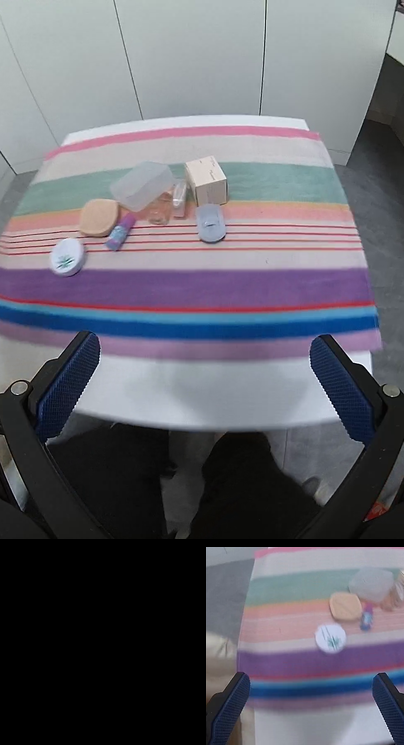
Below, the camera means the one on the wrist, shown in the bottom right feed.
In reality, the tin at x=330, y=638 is 5.7 cm wide.
